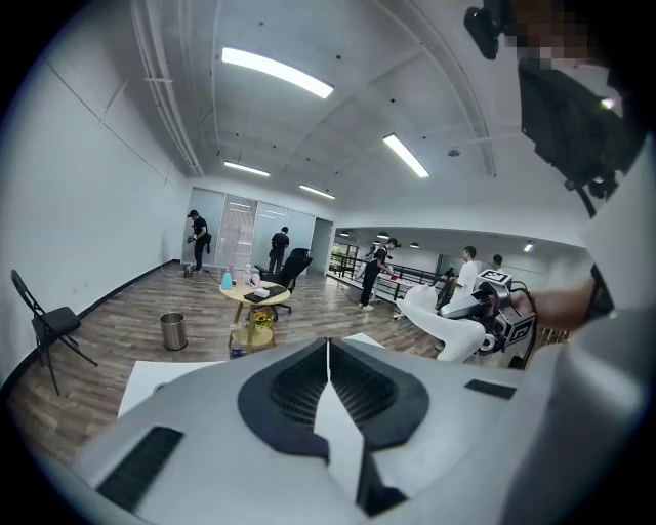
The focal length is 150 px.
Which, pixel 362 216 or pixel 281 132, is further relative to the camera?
pixel 362 216

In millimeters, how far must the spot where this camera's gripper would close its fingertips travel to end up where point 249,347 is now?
1338

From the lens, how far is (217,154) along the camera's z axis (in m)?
2.769

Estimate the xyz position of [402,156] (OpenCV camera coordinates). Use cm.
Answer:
(117.7, -169.0, 204.1)

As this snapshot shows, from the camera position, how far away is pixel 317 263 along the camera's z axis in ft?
20.555

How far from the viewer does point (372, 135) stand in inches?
108.50

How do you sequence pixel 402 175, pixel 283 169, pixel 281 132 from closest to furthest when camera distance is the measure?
pixel 281 132, pixel 402 175, pixel 283 169

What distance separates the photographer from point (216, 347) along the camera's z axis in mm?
1279

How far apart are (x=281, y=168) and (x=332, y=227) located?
2.968 metres

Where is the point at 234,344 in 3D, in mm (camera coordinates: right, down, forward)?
(-1007, 875, 1405)

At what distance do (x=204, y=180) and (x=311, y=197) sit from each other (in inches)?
147.08

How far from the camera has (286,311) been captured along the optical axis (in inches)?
100.78

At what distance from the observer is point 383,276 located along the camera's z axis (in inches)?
139.10

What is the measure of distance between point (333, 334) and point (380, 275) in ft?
6.823

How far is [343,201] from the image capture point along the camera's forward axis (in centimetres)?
590.1

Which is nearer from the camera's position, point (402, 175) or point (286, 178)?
point (402, 175)

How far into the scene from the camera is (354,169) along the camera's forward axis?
4403mm

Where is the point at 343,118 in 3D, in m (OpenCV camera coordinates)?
(0.314, -2.873, 2.415)

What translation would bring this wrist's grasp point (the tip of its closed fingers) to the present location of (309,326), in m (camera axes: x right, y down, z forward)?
(-0.289, 0.893, 2.076)

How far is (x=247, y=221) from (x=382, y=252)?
424.9cm

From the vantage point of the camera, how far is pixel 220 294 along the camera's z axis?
252.5 centimetres

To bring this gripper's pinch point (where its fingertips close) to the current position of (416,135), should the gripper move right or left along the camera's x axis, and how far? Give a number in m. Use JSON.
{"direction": "right", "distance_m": 1.748}

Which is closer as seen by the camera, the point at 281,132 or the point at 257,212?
the point at 281,132

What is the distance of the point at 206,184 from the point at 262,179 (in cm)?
184.3

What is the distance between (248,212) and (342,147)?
3.493m

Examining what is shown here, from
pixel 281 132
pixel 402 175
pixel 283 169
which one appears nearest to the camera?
pixel 281 132

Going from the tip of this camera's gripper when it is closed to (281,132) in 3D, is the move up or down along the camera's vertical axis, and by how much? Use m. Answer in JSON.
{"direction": "up", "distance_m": 3.253}
